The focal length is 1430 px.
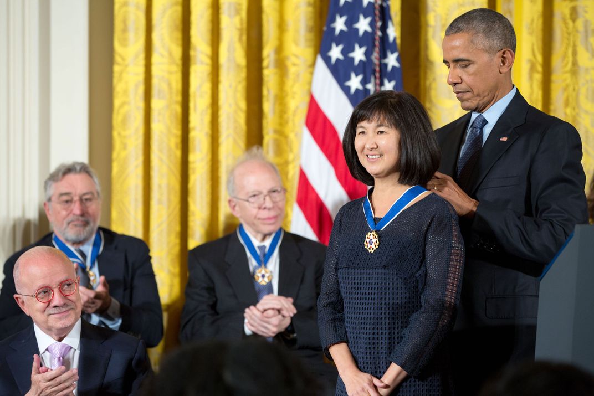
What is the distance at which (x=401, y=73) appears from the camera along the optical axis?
8.63 metres

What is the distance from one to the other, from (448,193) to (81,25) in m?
4.76

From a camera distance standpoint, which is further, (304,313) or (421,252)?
(304,313)

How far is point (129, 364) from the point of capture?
545cm

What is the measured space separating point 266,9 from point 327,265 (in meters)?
4.62

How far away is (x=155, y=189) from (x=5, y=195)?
971mm

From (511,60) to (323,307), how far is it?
1214 mm

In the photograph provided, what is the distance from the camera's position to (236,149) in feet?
30.1

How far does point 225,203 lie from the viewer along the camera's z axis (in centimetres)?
925

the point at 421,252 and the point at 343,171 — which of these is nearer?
the point at 421,252

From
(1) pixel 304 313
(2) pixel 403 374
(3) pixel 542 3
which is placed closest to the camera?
(2) pixel 403 374

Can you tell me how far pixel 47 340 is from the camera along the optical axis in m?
5.39

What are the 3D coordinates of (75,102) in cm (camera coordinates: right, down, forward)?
(-140, -60, 904)

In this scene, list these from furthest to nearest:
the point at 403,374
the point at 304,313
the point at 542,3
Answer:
the point at 542,3 → the point at 304,313 → the point at 403,374

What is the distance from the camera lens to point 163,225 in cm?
905

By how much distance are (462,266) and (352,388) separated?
0.52m

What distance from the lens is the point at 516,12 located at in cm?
892

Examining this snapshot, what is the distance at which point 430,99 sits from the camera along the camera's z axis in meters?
8.92

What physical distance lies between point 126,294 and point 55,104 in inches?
64.2

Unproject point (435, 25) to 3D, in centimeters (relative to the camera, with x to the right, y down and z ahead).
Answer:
(86, -107, 885)

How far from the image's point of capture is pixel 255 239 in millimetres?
8062

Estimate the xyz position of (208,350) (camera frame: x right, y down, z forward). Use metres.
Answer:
(-0.13, 0.23, 2.17)
